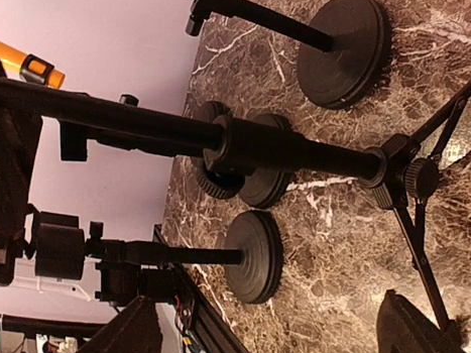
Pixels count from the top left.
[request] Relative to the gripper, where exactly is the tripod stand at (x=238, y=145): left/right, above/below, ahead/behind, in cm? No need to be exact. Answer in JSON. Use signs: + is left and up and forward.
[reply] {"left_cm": 1, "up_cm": 3, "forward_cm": 6}
